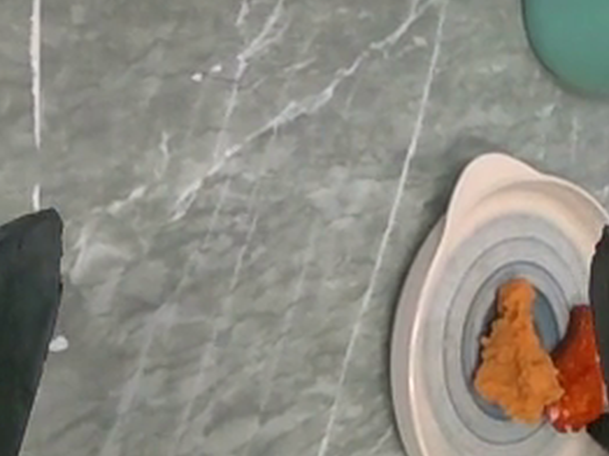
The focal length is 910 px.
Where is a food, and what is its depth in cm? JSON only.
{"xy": [514, 380], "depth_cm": 45.6}
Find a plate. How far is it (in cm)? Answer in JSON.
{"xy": [514, 219], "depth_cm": 51.1}
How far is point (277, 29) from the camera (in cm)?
41.7
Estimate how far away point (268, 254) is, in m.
0.409
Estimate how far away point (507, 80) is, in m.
0.514
